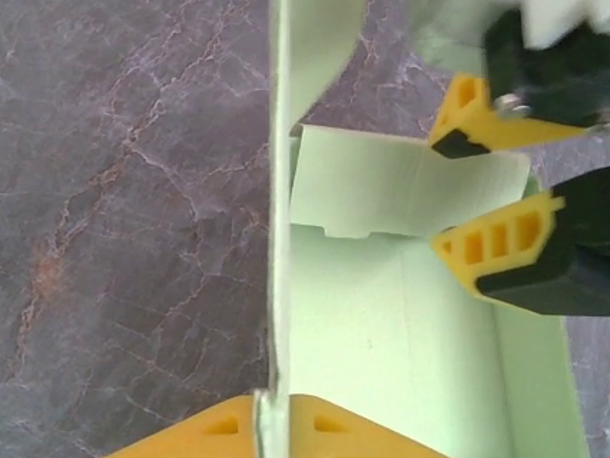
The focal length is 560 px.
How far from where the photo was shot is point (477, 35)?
0.106m

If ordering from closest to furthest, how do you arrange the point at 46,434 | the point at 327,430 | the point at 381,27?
the point at 327,430 → the point at 46,434 → the point at 381,27

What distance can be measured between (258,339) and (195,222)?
0.054m

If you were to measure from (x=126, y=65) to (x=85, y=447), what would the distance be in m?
0.155

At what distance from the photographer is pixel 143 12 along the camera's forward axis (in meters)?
0.252

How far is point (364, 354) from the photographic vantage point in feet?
0.774

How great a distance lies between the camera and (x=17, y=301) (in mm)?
193

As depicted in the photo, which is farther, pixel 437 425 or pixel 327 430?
pixel 437 425

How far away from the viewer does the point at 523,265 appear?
159 millimetres

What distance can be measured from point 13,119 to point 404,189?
6.21 inches

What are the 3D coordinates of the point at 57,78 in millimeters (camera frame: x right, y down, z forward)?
(-103, -63, 226)

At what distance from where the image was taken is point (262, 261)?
9.22 inches

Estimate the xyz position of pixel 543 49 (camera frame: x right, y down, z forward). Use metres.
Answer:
(0.040, -0.030, 0.096)

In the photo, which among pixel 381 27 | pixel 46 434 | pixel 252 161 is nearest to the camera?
pixel 46 434

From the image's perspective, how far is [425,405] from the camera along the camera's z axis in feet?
0.779

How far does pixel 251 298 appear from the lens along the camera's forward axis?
227 millimetres

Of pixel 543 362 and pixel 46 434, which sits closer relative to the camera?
pixel 46 434

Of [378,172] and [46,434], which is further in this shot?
[378,172]

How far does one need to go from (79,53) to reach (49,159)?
0.052m

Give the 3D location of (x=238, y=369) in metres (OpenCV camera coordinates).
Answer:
(-0.026, 0.054, 0.216)

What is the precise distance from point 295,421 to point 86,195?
0.536 ft

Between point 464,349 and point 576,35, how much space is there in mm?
180

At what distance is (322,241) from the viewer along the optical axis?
0.800 feet
